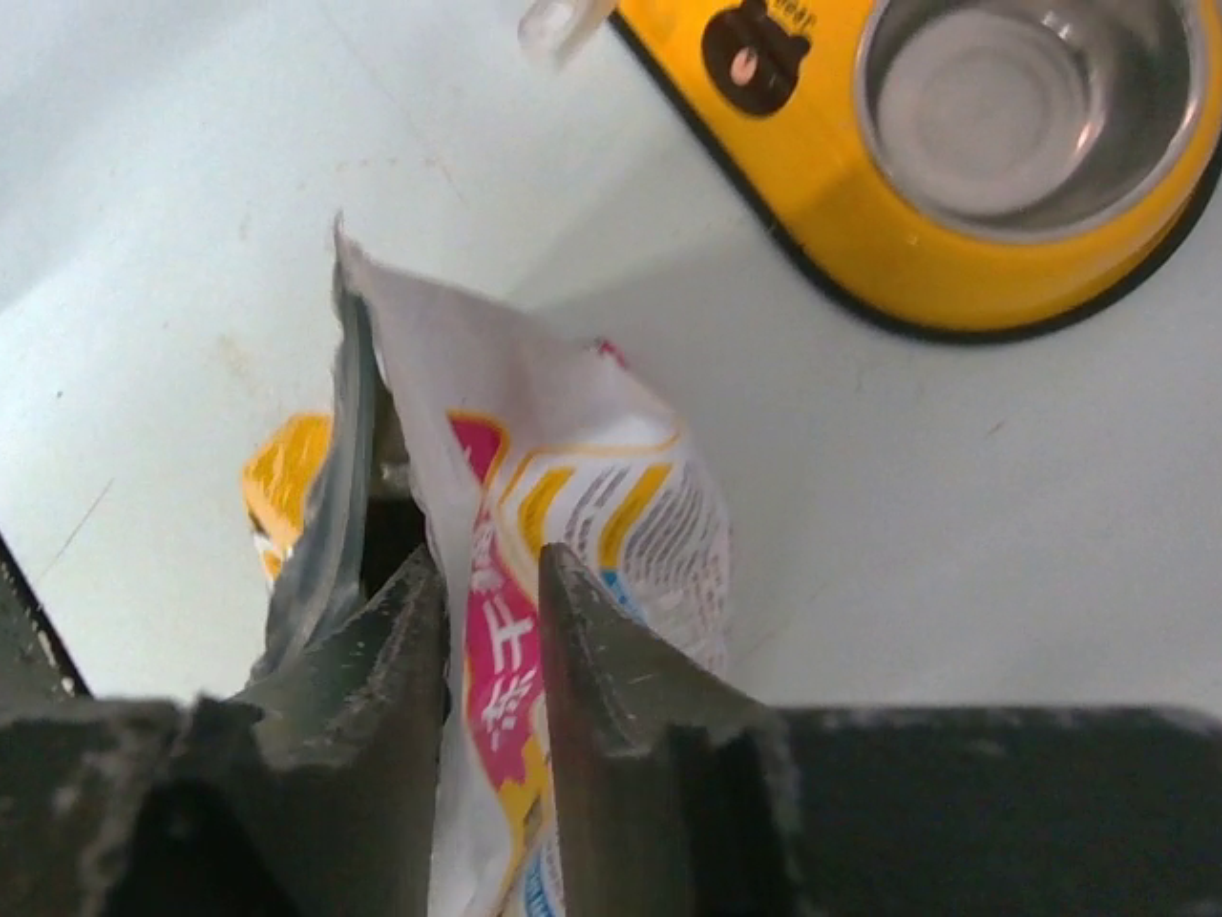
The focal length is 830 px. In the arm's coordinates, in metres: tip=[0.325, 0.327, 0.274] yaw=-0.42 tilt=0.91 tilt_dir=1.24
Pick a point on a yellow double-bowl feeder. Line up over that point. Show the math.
Yellow double-bowl feeder: at (972, 144)
Going straight down, the gripper lands at: (562, 506)
Offset right in the image ≈ 0.197 m
Offset up in the image ≈ 0.169 m
Image right, in the arm's axes = (cos(yaw), sin(yaw)) = (cos(-0.42), sin(-0.42)) = (0.913, -0.408)
Image up, in the arm's axes = (-sin(yaw), cos(yaw)) = (0.408, 0.913)
Move = offset right · image right + offset up · image up = 0.197 · (0.913, -0.408) + 0.169 · (0.408, 0.913) = (0.249, 0.074) m
Goal = tip + move = (0.325, 0.327) + (0.249, 0.074) = (0.574, 0.401) m
Distance to move = √(0.249² + 0.074²) = 0.260 m
Lined up before the move (within 0.02 m)? 0.260 ≥ 0.02, so no
